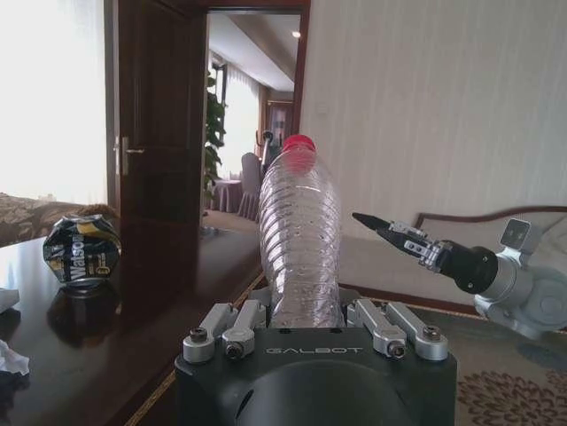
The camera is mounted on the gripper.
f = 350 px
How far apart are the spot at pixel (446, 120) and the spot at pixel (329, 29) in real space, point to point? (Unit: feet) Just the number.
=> 3.4
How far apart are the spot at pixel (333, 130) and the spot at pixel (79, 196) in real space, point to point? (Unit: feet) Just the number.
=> 6.0
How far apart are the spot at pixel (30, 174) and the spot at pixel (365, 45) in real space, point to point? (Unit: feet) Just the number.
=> 8.4
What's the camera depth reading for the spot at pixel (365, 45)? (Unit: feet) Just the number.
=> 8.0
